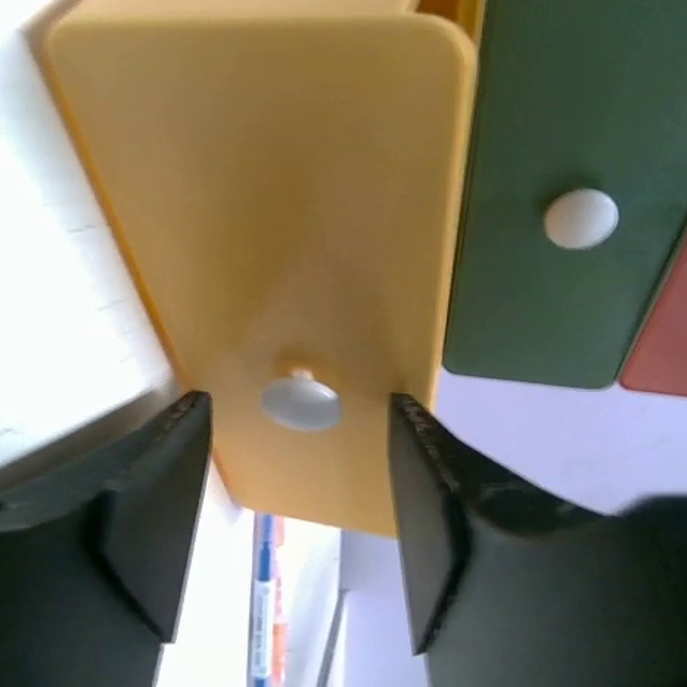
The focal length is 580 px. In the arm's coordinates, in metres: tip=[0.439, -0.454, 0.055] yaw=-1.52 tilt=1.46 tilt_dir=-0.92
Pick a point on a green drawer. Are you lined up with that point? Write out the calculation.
Green drawer: pixel (615, 81)
Going straight down, the gripper lands at: (296, 403)
Gap right in the picture ≈ 0.047 m
Gap up in the picture ≈ 0.081 m
Picture right, in the arm's axes = (cos(yaw), sin(yaw)) = (cos(-1.52), sin(-1.52)) = (0.051, -0.999)
Picture up, in the arm's axes = (-sin(yaw), cos(yaw)) = (0.999, 0.051)
Move = gap right * picture right + gap up * picture up = 0.047 * (0.051, -0.999) + 0.081 * (0.999, 0.051) = (0.083, -0.043) m
New position = tip + move = (0.439, -0.454) + (0.083, -0.043) = (0.522, -0.497) m
Distance to move = sqrt(0.083^2 + (-0.043)^2) = 0.093 m
Lined up (within 0.02 m)? 0.093 >= 0.02, so no
